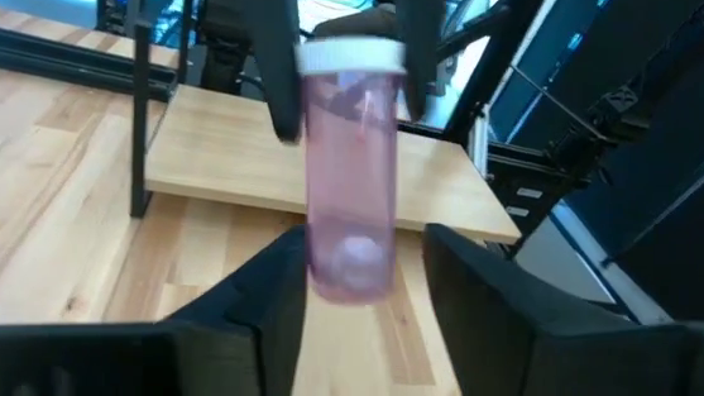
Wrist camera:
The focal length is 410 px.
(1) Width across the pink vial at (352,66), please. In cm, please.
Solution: 2.3 centimetres
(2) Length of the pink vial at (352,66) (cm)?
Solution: 6.5 centimetres
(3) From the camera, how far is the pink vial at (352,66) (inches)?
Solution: 3.6 inches
